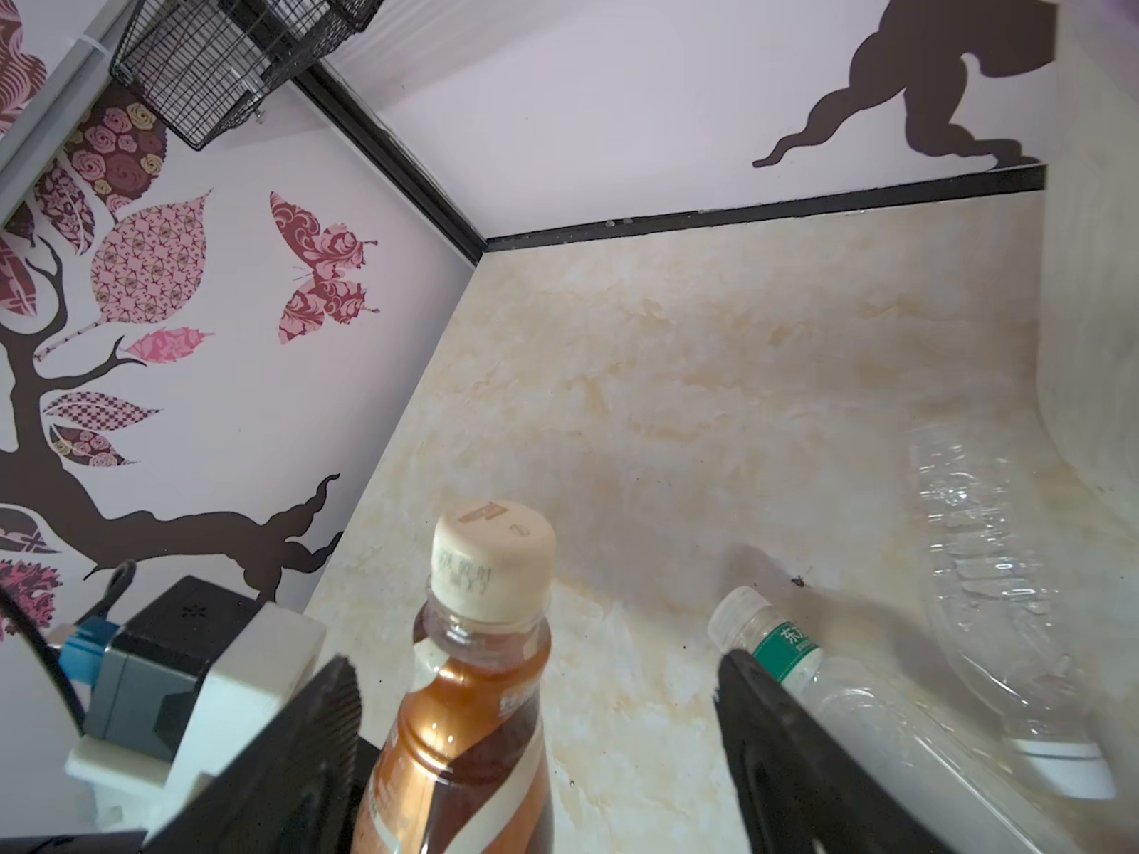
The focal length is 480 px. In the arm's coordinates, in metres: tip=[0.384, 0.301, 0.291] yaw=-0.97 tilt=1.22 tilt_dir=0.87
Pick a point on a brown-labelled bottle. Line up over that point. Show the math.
Brown-labelled bottle: at (458, 793)
Spot straight below the gripper: (814, 759)
Error right in the image ≈ -0.041 m
Error up in the image ≈ -0.016 m
Image right, in the arm's axes = (cos(yaw), sin(yaw)) = (cos(-0.97), sin(-0.97)) = (0.565, -0.825)
Image up, in the arm's axes = (-sin(yaw), cos(yaw)) = (0.825, 0.565)
Move = error right * image right + error up * image up = -0.041 * (0.565, -0.825) + (-0.016) * (0.825, 0.565) = (-0.036, 0.025) m
New position = tip + move = (0.384, 0.301) + (-0.036, 0.025) = (0.348, 0.326) m
Length of the move = sqrt((-0.036)^2 + 0.025^2) = 0.044 m
Lined up before the move (within 0.02 m)? 0.044 >= 0.02, so no
